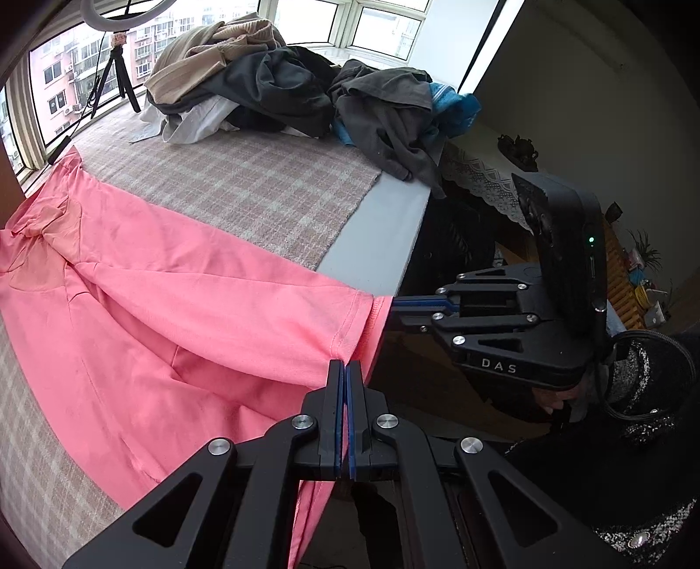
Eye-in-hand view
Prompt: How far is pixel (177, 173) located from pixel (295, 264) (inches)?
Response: around 8.3 in

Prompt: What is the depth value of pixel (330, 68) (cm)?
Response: around 35.0 cm

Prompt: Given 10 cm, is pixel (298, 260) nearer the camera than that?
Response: no

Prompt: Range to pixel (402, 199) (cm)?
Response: around 31.2 cm

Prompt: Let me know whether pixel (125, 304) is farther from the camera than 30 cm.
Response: no

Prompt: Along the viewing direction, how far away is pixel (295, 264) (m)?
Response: around 0.223 m

